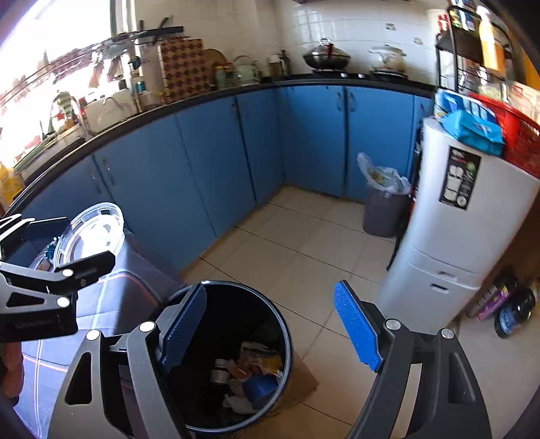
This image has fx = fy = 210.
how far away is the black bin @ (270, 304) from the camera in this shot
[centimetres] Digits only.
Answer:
25.5
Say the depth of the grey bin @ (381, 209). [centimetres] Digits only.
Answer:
93.0
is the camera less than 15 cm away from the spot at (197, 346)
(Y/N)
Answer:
N
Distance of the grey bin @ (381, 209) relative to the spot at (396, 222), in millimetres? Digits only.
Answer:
127
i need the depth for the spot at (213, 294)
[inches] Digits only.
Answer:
12.1
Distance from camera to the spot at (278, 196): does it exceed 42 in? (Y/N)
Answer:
Y
